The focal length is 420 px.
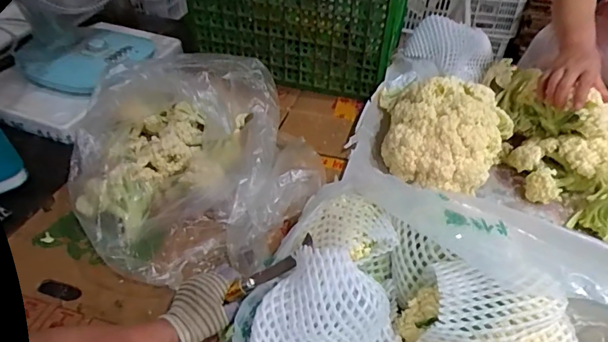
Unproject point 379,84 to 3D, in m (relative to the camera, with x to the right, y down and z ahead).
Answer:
(0.180, -0.205, 1.000)

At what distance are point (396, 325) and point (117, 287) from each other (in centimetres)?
42.4

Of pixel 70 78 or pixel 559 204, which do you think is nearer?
pixel 559 204

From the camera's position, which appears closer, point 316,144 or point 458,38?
point 316,144

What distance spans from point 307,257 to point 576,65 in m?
0.671

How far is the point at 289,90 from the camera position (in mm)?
1122

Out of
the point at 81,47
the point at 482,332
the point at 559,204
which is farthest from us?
the point at 81,47

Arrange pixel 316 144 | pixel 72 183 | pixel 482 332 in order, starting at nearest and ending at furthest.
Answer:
pixel 482 332 < pixel 72 183 < pixel 316 144

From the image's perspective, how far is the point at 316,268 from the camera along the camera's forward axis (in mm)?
483

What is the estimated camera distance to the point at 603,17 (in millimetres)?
1055

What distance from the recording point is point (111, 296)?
0.644 meters

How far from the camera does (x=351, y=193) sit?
0.611 metres

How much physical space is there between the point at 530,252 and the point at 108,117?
69.1 centimetres

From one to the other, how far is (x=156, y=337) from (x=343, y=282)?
24.3 cm

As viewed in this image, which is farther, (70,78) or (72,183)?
(70,78)

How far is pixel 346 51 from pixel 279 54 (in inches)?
7.01

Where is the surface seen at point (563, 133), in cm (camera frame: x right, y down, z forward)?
(51.1, -7.4, 82.8)

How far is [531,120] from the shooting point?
887 mm

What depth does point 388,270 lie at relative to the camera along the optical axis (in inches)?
22.98

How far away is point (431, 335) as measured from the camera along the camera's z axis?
0.468 meters

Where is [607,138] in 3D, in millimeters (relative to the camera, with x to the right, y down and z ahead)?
(561, -59, 778)

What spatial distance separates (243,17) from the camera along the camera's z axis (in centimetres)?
104.4

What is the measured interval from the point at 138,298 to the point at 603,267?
2.045ft
